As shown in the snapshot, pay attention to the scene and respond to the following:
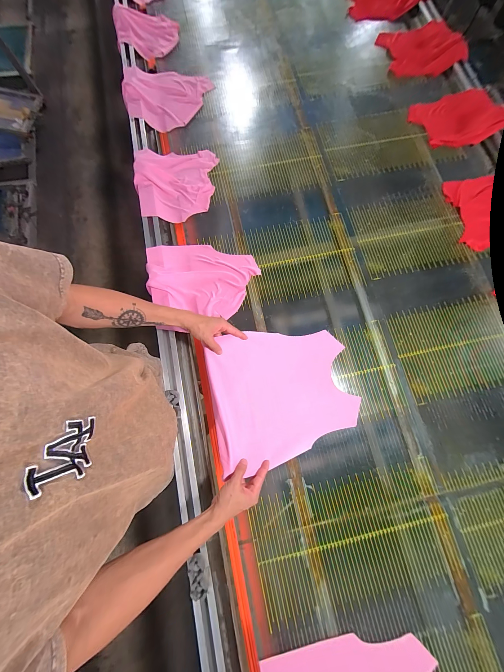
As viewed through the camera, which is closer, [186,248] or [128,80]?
[186,248]

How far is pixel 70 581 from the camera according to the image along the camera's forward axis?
228 millimetres

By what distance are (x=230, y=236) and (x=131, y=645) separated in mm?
1908

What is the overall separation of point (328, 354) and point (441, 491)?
453mm

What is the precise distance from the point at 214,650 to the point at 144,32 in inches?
89.40

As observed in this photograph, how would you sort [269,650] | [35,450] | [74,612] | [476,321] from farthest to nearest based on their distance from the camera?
[476,321] → [269,650] → [74,612] → [35,450]

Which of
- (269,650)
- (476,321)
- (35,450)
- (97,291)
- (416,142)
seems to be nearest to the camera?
(35,450)

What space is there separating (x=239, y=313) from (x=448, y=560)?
2.730ft

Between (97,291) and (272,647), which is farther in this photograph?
(272,647)

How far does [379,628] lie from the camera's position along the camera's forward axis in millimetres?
543

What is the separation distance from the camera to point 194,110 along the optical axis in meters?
1.010

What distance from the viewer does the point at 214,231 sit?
0.808 metres

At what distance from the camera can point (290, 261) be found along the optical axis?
0.785m

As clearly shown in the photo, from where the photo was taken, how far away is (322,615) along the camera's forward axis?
0.553 meters

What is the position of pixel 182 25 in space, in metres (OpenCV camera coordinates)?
(-0.341, -1.538, 1.164)

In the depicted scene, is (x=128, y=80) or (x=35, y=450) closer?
(x=35, y=450)

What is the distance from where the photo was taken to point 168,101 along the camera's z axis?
1009mm

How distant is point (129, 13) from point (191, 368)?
1.661m

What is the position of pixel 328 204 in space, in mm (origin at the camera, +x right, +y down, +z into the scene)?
(274, -471, 846)

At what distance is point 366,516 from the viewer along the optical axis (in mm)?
607

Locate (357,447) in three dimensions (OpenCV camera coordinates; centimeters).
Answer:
(28.8, 30.6, 64.5)

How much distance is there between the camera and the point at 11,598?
0.173 m

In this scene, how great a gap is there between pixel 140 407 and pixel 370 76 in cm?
159.2
